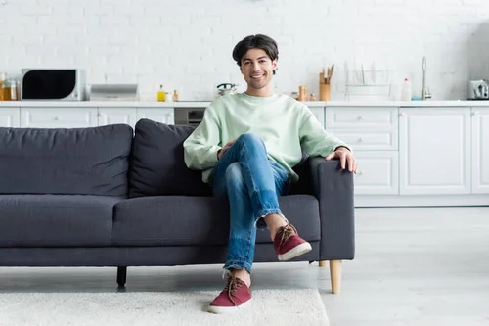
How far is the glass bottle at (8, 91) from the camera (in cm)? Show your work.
Endpoints: (9, 80), (9, 100)
Physical size ≈ 17.1 cm
Size in the image = 100 - 80 = 20 px
Focal length ≈ 660 px
Distance = focal length × physical size / size in the image = 660 × 17.1 / 20 = 564.3 cm
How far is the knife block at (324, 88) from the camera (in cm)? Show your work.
Endpoints: (324, 71), (324, 101)
Physical size ≈ 24.9 cm
Size in the image = 101 - 71 = 30 px
Distance = focal length × physical size / size in the image = 660 × 24.9 / 30 = 547.8 cm
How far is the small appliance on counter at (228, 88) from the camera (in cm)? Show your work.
Endpoints: (217, 90), (237, 86)
Physical size ≈ 17.3 cm
Size in the image = √((237 - 217)² + (90 - 86)²) = 20 px
Distance = focal length × physical size / size in the image = 660 × 17.3 / 20 = 570.9 cm
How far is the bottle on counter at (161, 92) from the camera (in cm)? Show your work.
Endpoints: (161, 84), (161, 101)
Physical size ≈ 14.5 cm
Size in the image = 101 - 84 = 17 px
Distance = focal length × physical size / size in the image = 660 × 14.5 / 17 = 562.9 cm
